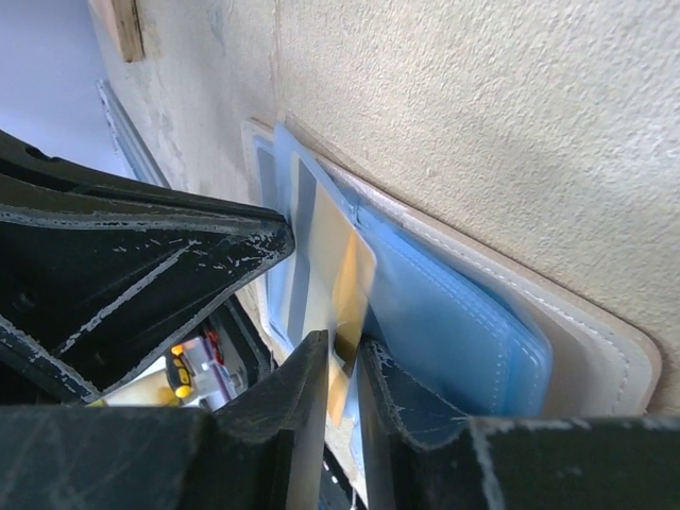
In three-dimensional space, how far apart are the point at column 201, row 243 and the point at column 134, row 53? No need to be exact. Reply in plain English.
The straight-line distance between the point at column 201, row 243 and the point at column 134, row 53 is 0.21 m.
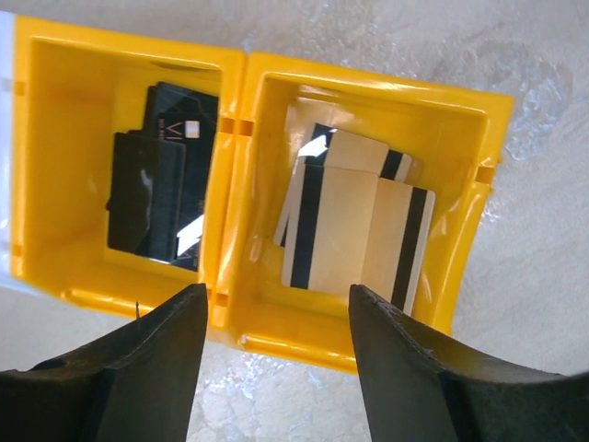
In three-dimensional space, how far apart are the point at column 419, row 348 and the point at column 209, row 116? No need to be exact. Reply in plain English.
The straight-line distance between the point at column 419, row 348 and the point at column 209, row 116 is 0.22 m.
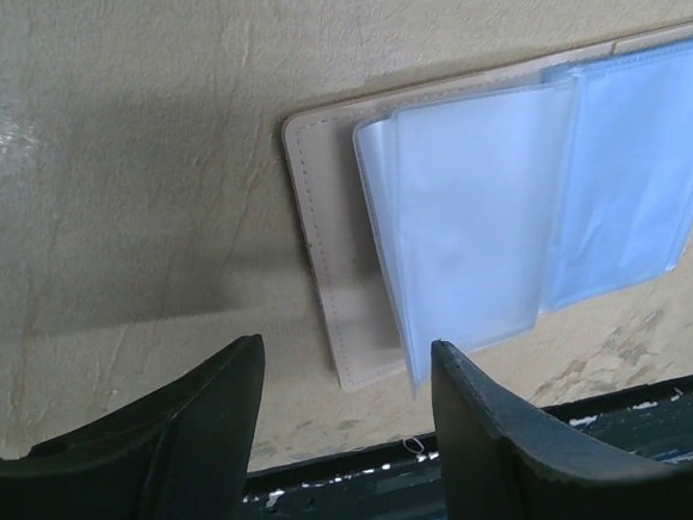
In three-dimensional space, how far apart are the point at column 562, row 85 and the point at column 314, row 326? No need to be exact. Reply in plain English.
The straight-line distance between the point at column 562, row 85 and the point at column 314, row 326 is 0.11 m.
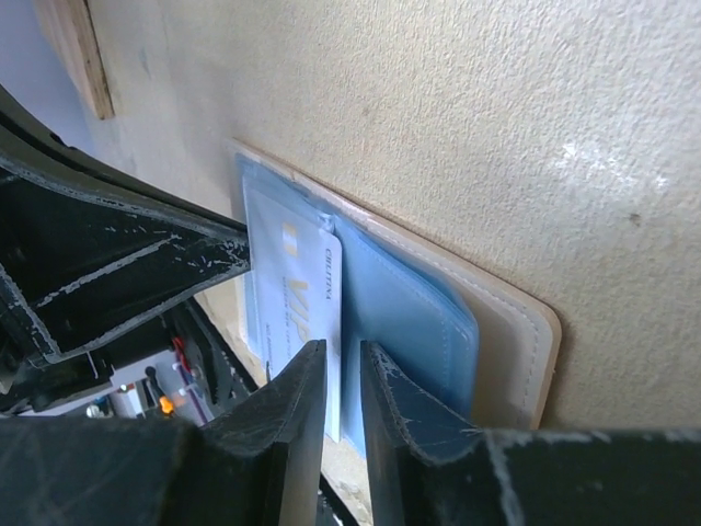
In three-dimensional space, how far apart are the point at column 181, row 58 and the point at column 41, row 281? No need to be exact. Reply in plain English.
The straight-line distance between the point at column 181, row 58 and the point at column 41, row 281 is 0.12 m.
